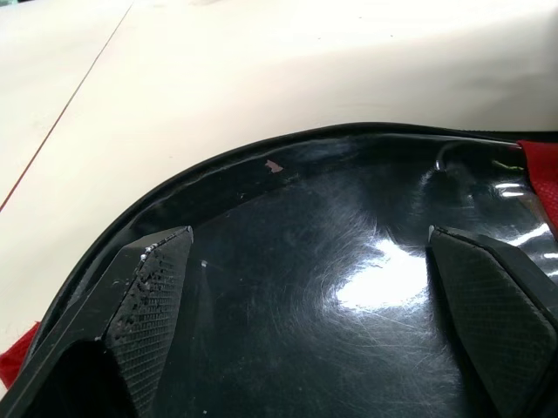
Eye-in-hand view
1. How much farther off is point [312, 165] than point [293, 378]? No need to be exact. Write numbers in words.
Four centimetres.
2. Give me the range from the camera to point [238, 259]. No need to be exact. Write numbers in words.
Eleven centimetres.
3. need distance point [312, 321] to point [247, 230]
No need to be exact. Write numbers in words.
Four centimetres.
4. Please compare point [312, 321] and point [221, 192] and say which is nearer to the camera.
Point [312, 321].
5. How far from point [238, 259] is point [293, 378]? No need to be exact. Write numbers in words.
Four centimetres.
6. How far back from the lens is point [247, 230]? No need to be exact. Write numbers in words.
Twelve centimetres.
